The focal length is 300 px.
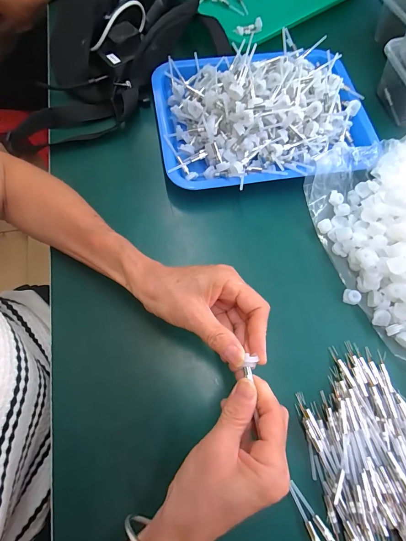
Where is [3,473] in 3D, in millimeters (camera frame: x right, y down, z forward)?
(-157, 160, 238)

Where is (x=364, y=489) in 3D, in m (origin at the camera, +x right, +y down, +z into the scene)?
(0.143, 0.194, 0.267)

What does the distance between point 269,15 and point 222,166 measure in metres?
0.354

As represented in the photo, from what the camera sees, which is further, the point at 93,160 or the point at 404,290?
the point at 93,160

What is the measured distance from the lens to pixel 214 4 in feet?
1.759

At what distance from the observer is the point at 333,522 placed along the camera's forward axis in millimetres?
267

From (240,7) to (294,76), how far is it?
264mm

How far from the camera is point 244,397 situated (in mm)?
231

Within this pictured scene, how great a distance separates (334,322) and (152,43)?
0.435 metres

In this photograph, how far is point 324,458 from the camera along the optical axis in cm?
28.3

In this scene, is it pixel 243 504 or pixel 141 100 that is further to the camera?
pixel 141 100

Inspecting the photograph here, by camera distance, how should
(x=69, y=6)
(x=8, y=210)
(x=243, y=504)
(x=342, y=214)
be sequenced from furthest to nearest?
(x=69, y=6)
(x=342, y=214)
(x=8, y=210)
(x=243, y=504)

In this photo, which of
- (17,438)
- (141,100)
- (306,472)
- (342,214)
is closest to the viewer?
(17,438)

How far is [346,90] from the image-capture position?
42.0 centimetres

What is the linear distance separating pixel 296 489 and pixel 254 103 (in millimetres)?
412

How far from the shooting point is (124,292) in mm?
342

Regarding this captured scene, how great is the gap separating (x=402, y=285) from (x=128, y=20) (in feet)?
1.650

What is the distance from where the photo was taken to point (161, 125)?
0.392 meters

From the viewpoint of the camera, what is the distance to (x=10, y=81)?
0.678m

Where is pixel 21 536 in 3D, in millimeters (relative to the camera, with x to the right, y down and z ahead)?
(-185, 271, 307)

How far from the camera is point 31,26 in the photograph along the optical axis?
0.622 metres

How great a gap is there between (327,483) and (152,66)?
0.542m

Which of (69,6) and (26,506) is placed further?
(69,6)
